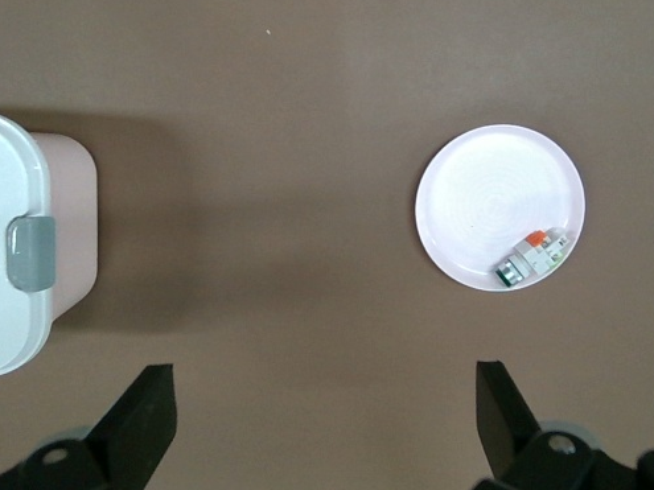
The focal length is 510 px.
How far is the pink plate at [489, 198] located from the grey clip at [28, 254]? Roughly 451 mm in a straight line.
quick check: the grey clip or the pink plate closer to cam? The grey clip is closer to the camera.
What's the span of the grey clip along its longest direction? It measures roughly 67 mm.
